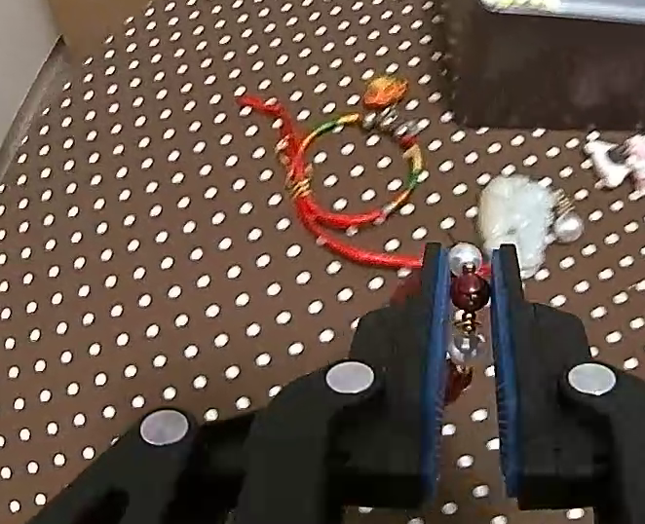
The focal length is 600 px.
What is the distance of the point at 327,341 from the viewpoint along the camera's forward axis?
21.1 centimetres

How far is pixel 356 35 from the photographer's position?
277mm

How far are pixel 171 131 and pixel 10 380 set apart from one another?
127 millimetres

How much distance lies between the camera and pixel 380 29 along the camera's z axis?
279 mm

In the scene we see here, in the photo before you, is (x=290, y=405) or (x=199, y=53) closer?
(x=290, y=405)

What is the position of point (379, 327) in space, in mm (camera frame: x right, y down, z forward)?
(9, 10, 94)

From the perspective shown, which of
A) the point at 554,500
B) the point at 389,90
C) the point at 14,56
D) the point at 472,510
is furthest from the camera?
the point at 14,56

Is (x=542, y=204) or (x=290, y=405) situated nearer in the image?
(x=290, y=405)

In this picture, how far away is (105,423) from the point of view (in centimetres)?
19.6

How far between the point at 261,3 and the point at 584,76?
0.17 meters

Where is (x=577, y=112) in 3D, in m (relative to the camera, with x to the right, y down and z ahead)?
(0.110, -0.063, 0.237)

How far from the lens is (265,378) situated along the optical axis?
0.668 ft

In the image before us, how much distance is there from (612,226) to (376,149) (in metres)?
0.10

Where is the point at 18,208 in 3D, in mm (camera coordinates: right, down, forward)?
(-131, -14, 234)

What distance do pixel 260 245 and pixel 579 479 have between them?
0.570ft

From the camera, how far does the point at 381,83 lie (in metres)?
0.25

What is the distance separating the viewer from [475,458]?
189 millimetres

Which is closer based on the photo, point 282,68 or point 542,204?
point 542,204

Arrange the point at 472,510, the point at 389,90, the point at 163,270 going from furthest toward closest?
the point at 389,90
the point at 163,270
the point at 472,510

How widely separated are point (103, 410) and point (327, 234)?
0.355ft

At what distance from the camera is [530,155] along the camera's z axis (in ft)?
0.80

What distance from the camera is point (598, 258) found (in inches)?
8.65

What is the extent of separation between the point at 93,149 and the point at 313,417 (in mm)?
209
